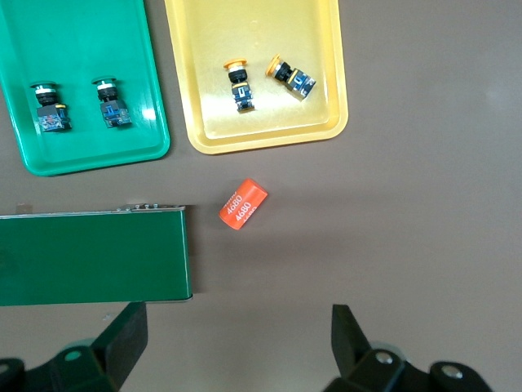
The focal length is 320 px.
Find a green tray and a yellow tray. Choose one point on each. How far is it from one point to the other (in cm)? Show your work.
Green tray: pixel (81, 154), depth ≈ 54.7 cm
Yellow tray: pixel (269, 135), depth ≈ 53.3 cm
Difference across the image ≈ 33.0 cm
Depth difference = 54.7 - 53.3 = 1.4 cm
Distance = √(difference across the image² + depth difference²) = √(33.0² + 1.4²) = 33.0 cm
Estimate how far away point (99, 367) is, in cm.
10.7
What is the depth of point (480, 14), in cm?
51.0
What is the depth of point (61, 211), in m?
0.564
